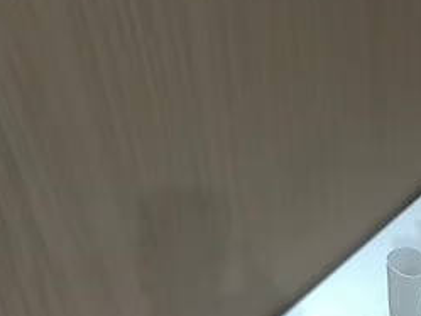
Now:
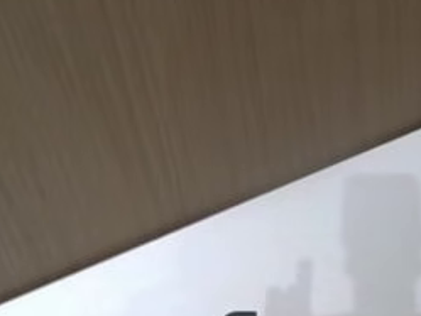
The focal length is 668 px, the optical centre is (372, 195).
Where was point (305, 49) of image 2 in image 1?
out of view
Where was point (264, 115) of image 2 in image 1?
out of view
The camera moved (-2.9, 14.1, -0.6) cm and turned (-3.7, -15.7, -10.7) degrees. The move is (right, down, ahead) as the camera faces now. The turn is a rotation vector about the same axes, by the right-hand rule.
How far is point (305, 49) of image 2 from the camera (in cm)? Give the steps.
Match in image 1: out of view, so can't triangulate
Depth ≈ 40.0 cm
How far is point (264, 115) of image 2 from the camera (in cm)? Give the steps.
Match in image 1: out of view, so can't triangulate
Depth ≈ 40.6 cm
